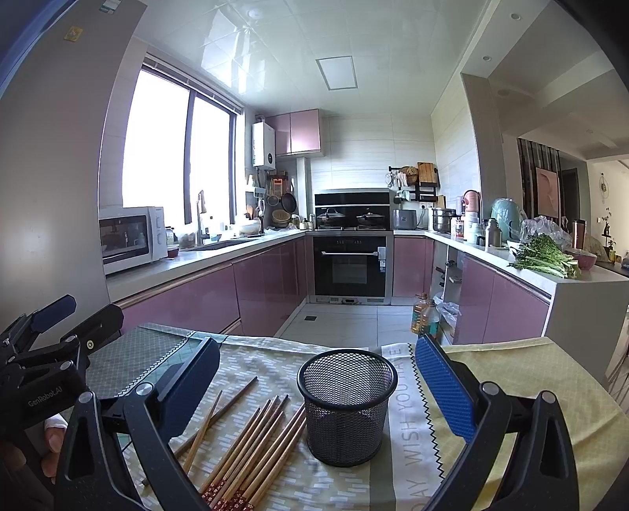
depth to the point at <378, 339> - 1.82 m.
the point at <420, 417> range from camera - 0.23 m.
estimated depth of the point at <145, 273> - 0.71 m.
measured distance the point at <420, 417> to the point at <268, 167> - 2.77 m.
foreground pick, the point at <444, 326> vs the point at <268, 167> - The point at <444, 326>.
